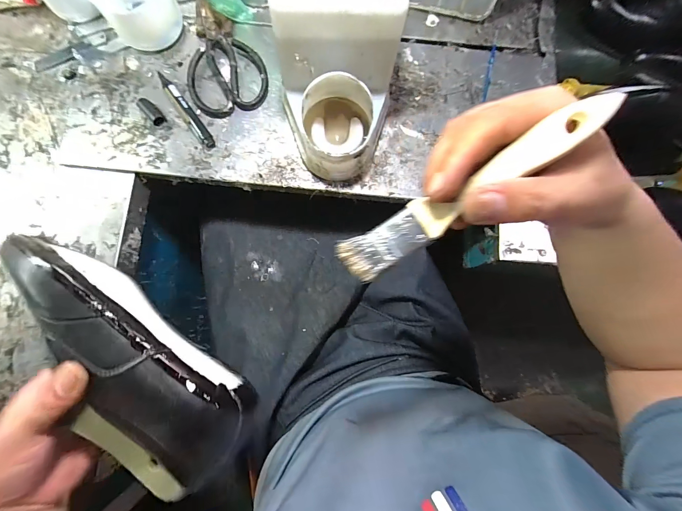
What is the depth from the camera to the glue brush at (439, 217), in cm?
16.1
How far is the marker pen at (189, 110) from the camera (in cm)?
41.6
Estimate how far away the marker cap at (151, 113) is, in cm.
41.6
